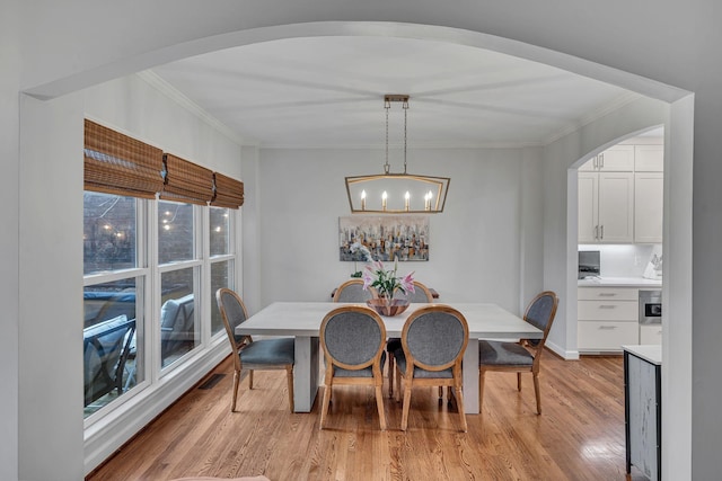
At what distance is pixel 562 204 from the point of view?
16.4 ft

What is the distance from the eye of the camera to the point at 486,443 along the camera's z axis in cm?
302

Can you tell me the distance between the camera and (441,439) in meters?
3.06

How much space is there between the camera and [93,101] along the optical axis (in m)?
2.55

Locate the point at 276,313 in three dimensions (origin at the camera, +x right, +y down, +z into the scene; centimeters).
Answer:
(-71, 62, 386)

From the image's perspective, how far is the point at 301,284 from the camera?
573 centimetres

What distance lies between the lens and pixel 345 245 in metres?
5.67

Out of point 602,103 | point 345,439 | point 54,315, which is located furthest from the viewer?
point 602,103

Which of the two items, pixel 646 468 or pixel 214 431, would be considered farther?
pixel 214 431

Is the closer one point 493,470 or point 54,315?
point 54,315

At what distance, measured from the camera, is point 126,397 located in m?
3.09

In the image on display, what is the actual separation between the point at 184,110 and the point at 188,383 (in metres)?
2.36

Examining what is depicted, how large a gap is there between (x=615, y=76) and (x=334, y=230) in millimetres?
4272

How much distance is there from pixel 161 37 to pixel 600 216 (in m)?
4.94

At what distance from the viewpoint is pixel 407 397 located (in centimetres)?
315

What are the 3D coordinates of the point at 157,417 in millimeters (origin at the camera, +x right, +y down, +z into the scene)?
(-1524, 1326, 3396)

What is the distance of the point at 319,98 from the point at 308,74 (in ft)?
1.87

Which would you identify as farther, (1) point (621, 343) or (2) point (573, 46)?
(1) point (621, 343)

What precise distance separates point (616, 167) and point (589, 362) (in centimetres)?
219

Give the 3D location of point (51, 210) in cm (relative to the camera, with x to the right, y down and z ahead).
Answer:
(-133, -13, 195)

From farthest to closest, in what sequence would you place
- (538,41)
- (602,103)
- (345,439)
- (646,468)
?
(602,103) > (345,439) > (646,468) > (538,41)

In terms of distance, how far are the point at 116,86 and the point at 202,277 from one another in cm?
212

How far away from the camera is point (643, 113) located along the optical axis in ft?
11.3
